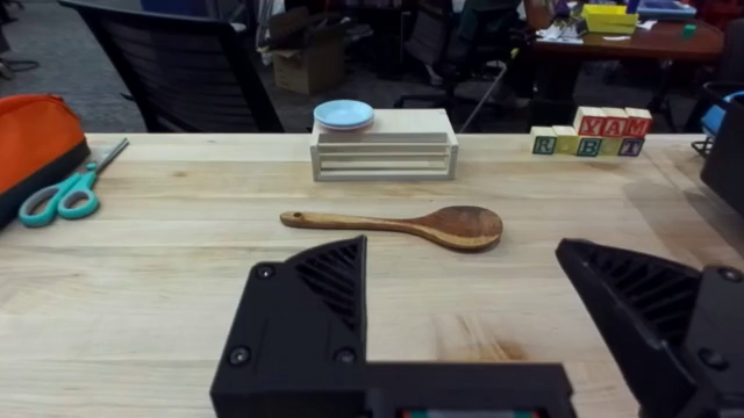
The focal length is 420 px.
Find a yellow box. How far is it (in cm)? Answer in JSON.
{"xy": [610, 17], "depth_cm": 150.1}
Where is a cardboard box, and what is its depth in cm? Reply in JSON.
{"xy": [309, 58], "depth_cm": 295.1}
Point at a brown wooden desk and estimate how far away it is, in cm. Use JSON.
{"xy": [634, 43], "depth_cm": 146.7}
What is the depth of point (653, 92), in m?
3.023
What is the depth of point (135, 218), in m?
0.483
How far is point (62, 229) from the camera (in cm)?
46.7
